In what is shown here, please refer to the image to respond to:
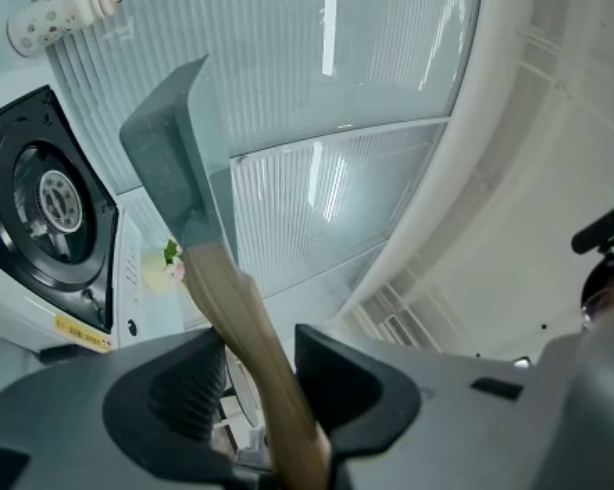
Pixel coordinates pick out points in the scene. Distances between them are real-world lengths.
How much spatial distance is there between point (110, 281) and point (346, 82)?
78.1cm

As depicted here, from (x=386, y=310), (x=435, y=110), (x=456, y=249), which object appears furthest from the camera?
(x=386, y=310)

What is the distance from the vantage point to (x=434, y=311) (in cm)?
295.7

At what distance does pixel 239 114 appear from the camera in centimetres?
47.3

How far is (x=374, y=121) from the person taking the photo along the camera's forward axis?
759 mm

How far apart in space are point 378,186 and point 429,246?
208.3cm

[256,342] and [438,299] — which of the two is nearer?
[256,342]

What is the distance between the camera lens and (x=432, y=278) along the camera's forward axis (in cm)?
283.7

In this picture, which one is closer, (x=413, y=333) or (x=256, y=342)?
(x=256, y=342)

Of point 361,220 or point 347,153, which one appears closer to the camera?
point 347,153

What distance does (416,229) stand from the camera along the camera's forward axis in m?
2.14

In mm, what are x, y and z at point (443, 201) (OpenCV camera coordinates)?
(1458, -421, 2071)

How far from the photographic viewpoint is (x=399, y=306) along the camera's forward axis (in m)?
3.47

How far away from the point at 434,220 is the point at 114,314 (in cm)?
275.8

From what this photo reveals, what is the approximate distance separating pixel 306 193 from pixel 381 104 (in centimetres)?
46.9

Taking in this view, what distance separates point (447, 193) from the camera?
1949mm

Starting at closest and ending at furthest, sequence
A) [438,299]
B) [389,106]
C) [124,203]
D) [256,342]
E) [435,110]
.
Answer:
[256,342] < [124,203] < [389,106] < [435,110] < [438,299]

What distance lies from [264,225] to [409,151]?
885mm

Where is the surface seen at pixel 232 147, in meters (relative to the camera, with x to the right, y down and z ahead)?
(-0.206, -0.280, 0.532)

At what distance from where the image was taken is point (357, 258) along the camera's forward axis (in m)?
1.85

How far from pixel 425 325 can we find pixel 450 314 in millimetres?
535

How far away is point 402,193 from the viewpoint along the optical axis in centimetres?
140.0

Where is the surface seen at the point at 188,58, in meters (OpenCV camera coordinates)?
(-0.244, -0.413, 0.306)
